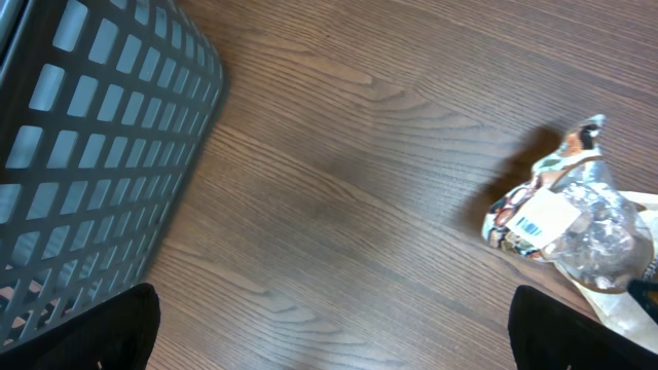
**How far is the grey basket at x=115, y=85 from where the picture was taken (cm)?**
23.8 centimetres

**Test item: indicate whether the grey basket is located left or right of the gripper.**
left

